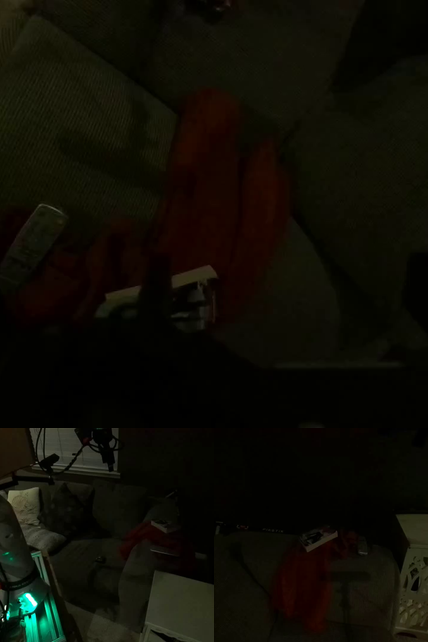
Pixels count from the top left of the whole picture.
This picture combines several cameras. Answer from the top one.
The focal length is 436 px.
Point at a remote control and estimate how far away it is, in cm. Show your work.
Position in the image: (33, 244)
Edges: (14, 240), (43, 258)
Size in pixels = √((43 - 14)² + (258 - 240)²) = 34 px
True size ≈ 4.7 cm
Distance = focal length · true size / size in pixels = 436 · 4.7 / 34 = 60.3 cm
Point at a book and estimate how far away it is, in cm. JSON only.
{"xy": [194, 297], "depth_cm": 68.3}
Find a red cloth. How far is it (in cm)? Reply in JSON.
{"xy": [206, 179], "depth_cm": 72.6}
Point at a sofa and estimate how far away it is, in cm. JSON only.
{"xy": [39, 131], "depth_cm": 61.5}
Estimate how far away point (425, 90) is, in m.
0.791
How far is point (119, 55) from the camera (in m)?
0.784
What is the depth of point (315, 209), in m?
0.876
